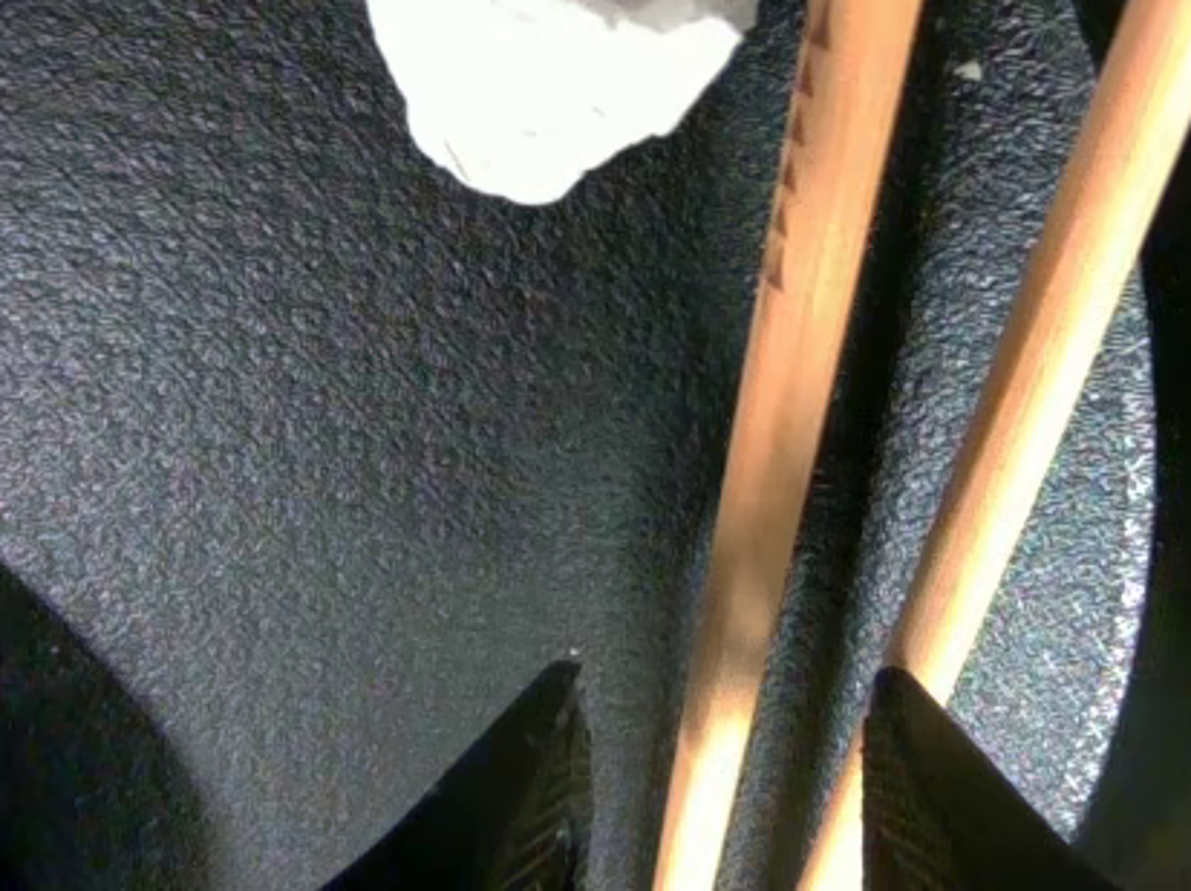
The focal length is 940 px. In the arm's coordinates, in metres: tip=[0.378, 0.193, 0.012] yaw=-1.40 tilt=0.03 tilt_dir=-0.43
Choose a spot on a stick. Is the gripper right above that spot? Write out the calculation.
Stick: at (1097, 211)
Spot straight below the gripper: (710, 650)
Offset right in the image ≈ 0.034 m
Offset up in the image ≈ 0.050 m
Image right, in the arm's axes = (cos(yaw), sin(yaw)) = (cos(-1.40), sin(-1.40)) = (0.170, -0.985)
Image up, in the arm's axes = (-sin(yaw), cos(yaw)) = (0.985, 0.170)
Move = offset right × image right + offset up × image up = 0.034 × (0.170, -0.985) + 0.050 × (0.985, 0.170) = (0.055, -0.025) m
New position = tip + move = (0.378, 0.193) + (0.055, -0.025) = (0.433, 0.168) m
Distance to move = √(0.055² + (-0.025)²) = 0.060 m
Lined up (within 0.02 m)? 0.060 ≥ 0.02, so no
